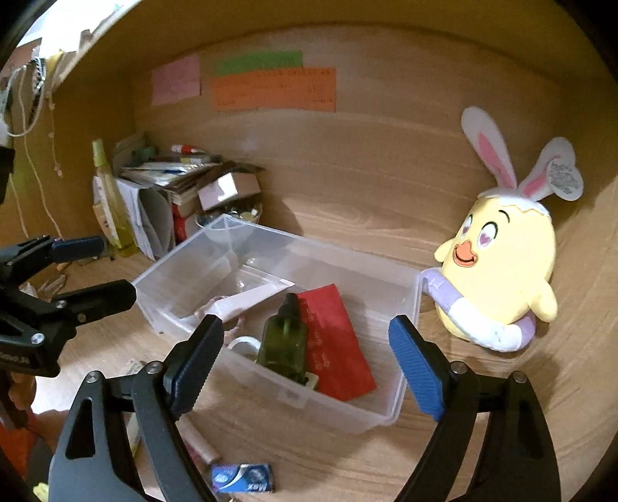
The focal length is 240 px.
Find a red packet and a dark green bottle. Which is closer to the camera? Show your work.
Red packet: pixel (335, 358), depth ≈ 21.6 cm
Dark green bottle: pixel (284, 338), depth ≈ 19.3 cm
Depths: 19.3 < 21.6
Closer: dark green bottle
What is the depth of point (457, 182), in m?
0.26
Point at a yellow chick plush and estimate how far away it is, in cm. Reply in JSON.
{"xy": [496, 269], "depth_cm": 17.0}
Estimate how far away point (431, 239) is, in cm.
32.5
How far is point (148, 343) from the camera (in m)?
0.23
